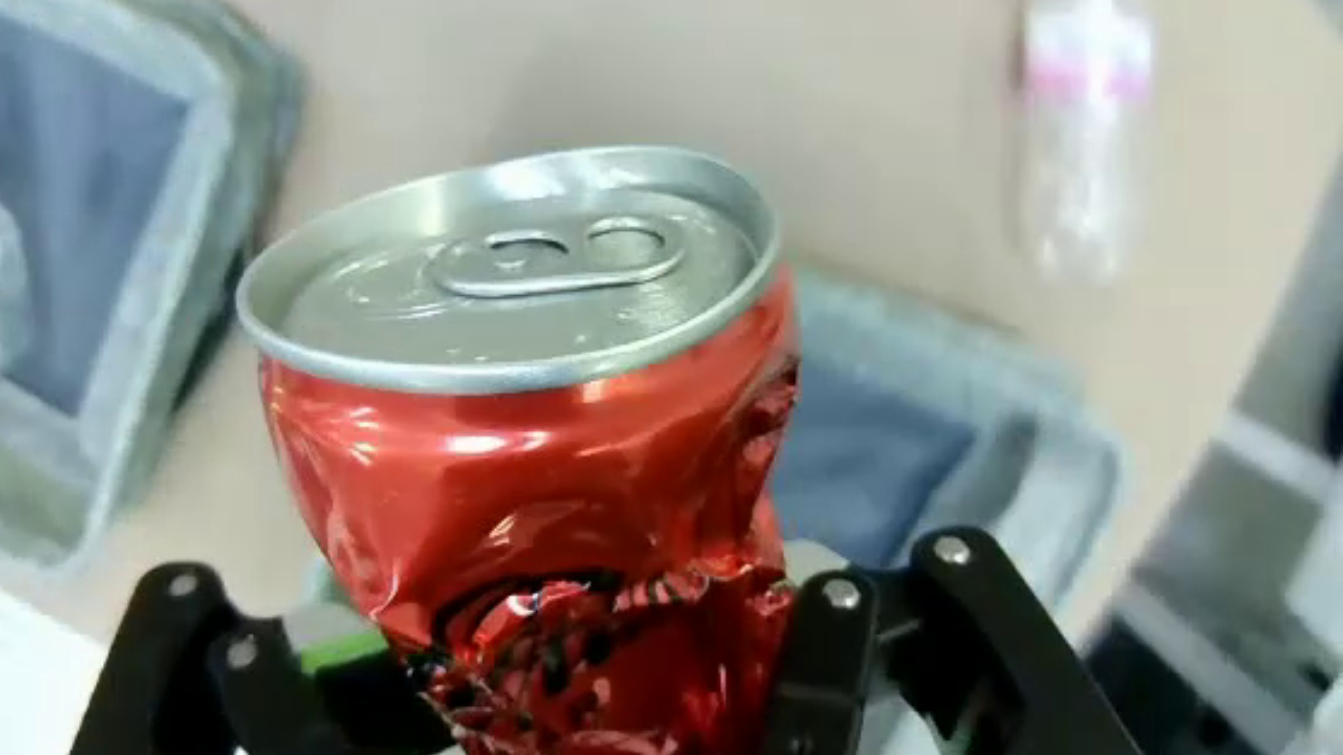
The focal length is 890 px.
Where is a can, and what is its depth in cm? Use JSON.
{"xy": [531, 358], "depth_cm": 10.0}
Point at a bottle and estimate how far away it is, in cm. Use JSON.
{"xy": [1088, 42], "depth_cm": 29.7}
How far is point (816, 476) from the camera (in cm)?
36.9
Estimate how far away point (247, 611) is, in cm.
37.7
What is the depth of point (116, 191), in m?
0.33
